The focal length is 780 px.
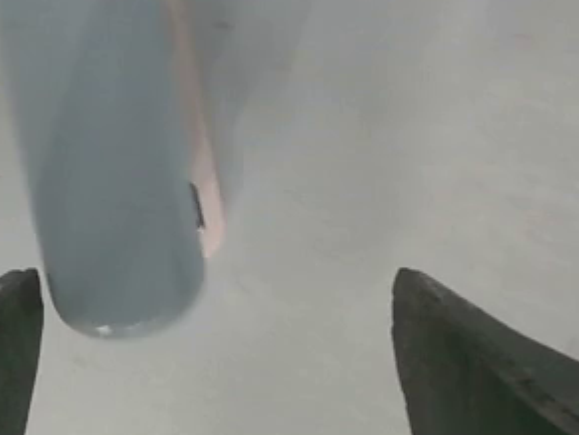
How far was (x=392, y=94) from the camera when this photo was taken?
6.96 inches

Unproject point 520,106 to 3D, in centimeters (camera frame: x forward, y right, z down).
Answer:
(17.6, 5.0, -2.4)

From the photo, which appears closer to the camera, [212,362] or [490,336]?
[490,336]

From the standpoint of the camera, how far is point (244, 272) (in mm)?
194

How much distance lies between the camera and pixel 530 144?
17.8 centimetres

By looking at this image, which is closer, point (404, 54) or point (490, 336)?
point (490, 336)

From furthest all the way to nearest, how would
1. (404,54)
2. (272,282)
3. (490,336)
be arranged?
(272,282), (404,54), (490,336)

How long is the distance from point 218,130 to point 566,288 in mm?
89

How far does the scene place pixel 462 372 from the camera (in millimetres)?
110

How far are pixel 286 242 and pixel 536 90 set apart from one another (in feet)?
0.217

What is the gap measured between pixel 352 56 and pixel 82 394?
11.6 centimetres

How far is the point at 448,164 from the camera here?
0.181 m

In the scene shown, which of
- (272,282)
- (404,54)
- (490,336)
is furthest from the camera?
(272,282)

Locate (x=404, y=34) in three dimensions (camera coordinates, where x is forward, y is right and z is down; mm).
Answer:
(172, 25, -40)

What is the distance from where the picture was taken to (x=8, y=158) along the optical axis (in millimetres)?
189

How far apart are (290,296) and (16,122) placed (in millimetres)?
80

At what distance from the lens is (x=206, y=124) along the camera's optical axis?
0.599ft

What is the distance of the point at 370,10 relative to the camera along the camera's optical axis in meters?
0.171

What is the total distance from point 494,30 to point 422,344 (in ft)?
0.250

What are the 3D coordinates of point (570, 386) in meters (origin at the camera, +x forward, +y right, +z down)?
(0.092, 0.032, 0.019)

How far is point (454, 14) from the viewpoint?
0.170 m

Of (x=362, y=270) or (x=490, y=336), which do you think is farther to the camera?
(x=362, y=270)
